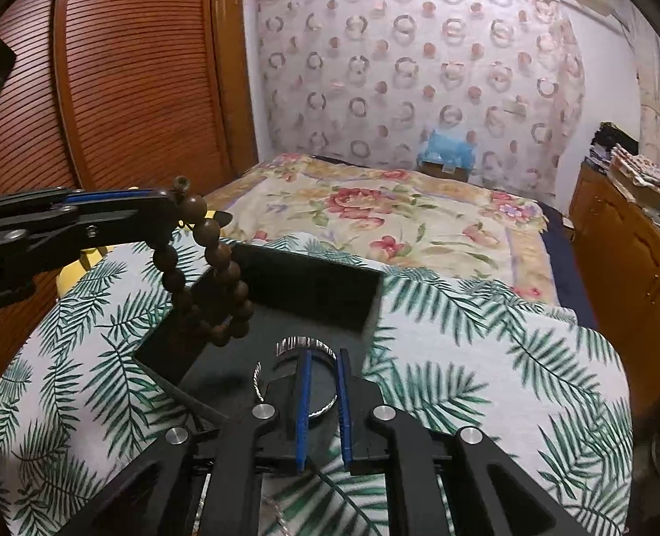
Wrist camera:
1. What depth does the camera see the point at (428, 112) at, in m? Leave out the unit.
1.60
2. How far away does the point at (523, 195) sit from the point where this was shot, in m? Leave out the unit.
1.56
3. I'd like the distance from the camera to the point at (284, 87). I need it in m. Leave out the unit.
1.82
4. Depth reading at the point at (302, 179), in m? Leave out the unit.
1.24
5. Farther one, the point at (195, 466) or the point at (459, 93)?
point at (459, 93)
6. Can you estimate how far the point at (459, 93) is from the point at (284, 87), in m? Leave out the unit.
1.26
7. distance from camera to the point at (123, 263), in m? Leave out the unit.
0.32
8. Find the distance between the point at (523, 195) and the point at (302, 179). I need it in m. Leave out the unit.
1.50
